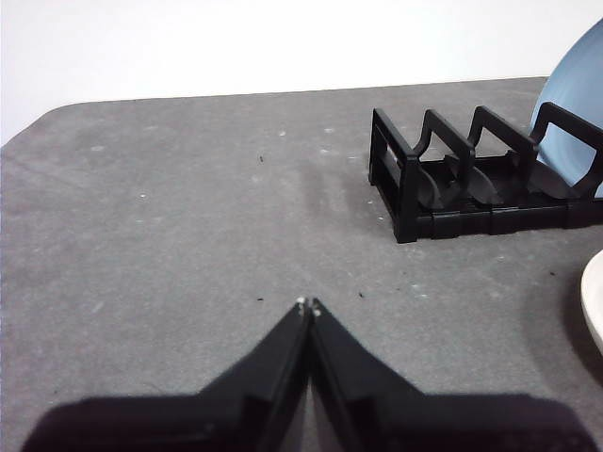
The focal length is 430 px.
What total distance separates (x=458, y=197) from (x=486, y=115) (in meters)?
0.099

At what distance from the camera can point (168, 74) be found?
0.714 meters

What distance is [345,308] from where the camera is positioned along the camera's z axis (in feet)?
0.982

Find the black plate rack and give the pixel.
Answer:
(424,180)

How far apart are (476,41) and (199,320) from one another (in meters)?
0.693

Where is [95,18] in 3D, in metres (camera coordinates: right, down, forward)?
(-0.327, -0.320, 0.659)

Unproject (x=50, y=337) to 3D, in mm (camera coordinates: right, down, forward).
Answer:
(-170, 73, 283)

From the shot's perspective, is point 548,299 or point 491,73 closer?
point 548,299

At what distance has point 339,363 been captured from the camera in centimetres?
9.0

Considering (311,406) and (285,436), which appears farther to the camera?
(311,406)

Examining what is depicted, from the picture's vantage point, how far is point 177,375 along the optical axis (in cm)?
25.5

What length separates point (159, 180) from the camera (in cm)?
47.0

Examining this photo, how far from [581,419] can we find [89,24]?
2.529 ft

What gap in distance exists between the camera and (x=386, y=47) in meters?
0.732

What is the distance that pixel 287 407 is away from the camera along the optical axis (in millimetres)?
89

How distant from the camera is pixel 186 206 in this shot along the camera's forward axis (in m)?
0.421

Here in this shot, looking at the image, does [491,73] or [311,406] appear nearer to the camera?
[311,406]

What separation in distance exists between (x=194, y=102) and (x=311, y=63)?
8.17 inches
